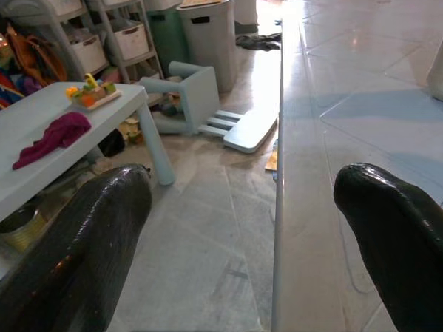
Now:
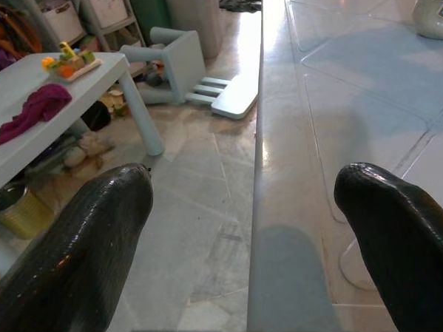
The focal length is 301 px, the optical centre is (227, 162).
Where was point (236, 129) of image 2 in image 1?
[247, 163]
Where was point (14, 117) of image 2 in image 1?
[35, 142]
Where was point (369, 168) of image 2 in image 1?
on the gripper
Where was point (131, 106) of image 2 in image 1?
[145, 135]
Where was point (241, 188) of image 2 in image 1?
[249, 223]
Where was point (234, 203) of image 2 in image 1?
[241, 238]
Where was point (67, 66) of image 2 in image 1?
[89, 96]
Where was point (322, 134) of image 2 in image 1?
hidden
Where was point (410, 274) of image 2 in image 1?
on the gripper
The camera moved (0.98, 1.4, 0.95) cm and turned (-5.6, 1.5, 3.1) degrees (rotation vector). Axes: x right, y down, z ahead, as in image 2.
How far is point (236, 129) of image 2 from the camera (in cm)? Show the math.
Same point in image 1: (247, 163)
Lens distortion: small
Without the rotation = (247, 163) rotated by (5.6, -1.5, -3.1) degrees = (238, 133)
Disparity in y = 133 − 129 = 4 px, too small to triangulate
Estimated depth ≈ 129.9 cm
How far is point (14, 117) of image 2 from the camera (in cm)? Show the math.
Same point in image 1: (35, 142)
Lens distortion: small
Without the rotation = (35, 142) rotated by (5.6, -1.5, -3.1) degrees = (20, 123)
Disparity in x = 20 − 14 = 6 px, too small to triangulate
Estimated depth ≈ 79.7 cm
